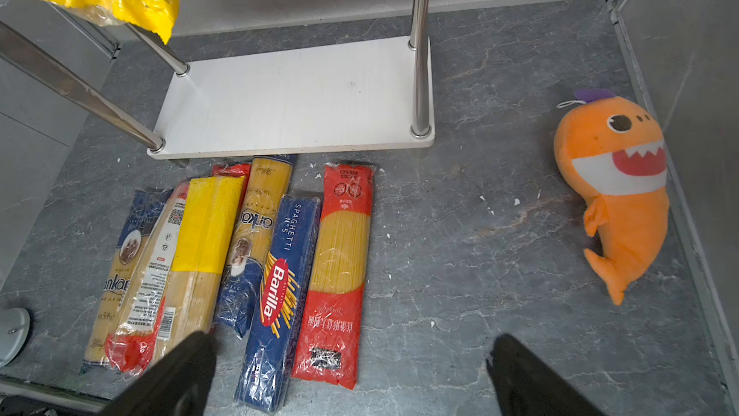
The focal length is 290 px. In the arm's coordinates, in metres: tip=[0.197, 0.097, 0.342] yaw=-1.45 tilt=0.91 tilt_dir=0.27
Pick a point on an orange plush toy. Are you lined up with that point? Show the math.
Orange plush toy: at (610, 155)
Going straight down, the gripper lands at: (395, 328)
Offset right in the picture ≈ 0.268 m
Offset up in the picture ≈ 0.171 m
Picture right, in the arm's axes = (cos(yaw), sin(yaw)) = (cos(-1.45), sin(-1.45)) = (0.121, -0.993)
Picture up, in the arm's axes = (-sin(yaw), cos(yaw)) = (0.993, 0.121)
Move = offset right * picture right + offset up * picture up = 0.268 * (0.121, -0.993) + 0.171 * (0.993, 0.121) = (0.202, -0.245) m
Target = tip + move = (0.197, 0.097) + (0.202, -0.245) = (0.399, -0.148) m
Length of the move = sqrt(0.202^2 + (-0.245)^2) = 0.318 m
Lined up (within 0.02 m)? 0.318 >= 0.02, so no
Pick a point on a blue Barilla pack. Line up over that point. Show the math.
Blue Barilla pack: at (277, 319)
Going straight down, the gripper lands at: (395, 328)
Offset right in the picture ≈ -0.154 m
Offset up in the picture ≈ 0.013 m
Picture right, in the arm's axes = (cos(yaw), sin(yaw)) = (cos(-1.45), sin(-1.45)) = (0.121, -0.993)
Picture up, in the arm's axes = (-sin(yaw), cos(yaw)) = (0.993, 0.121)
Move = offset right * picture right + offset up * picture up = -0.154 * (0.121, -0.993) + 0.013 * (0.993, 0.121) = (-0.006, 0.154) m
Target = tip + move = (0.197, 0.097) + (-0.006, 0.154) = (0.191, 0.251) m
Length of the move = sqrt((-0.006)^2 + 0.154^2) = 0.154 m
Lined up before the move (within 0.02 m)? 0.154 >= 0.02, so no
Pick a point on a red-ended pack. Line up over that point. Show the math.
Red-ended pack: at (331, 323)
Going straight down, the gripper lands at: (395, 328)
Offset right in the picture ≈ -0.083 m
Offset up in the picture ≈ 0.007 m
Picture right, in the arm's axes = (cos(yaw), sin(yaw)) = (cos(-1.45), sin(-1.45)) = (0.121, -0.993)
Picture up, in the arm's axes = (-sin(yaw), cos(yaw)) = (0.993, 0.121)
Move = offset right * picture right + offset up * picture up = -0.083 * (0.121, -0.993) + 0.007 * (0.993, 0.121) = (-0.003, 0.083) m
Target = tip + move = (0.197, 0.097) + (-0.003, 0.083) = (0.194, 0.180) m
Length of the move = sqrt((-0.003)^2 + 0.083^2) = 0.083 m
Lined up before the move (within 0.02 m)? 0.083 >= 0.02, so no
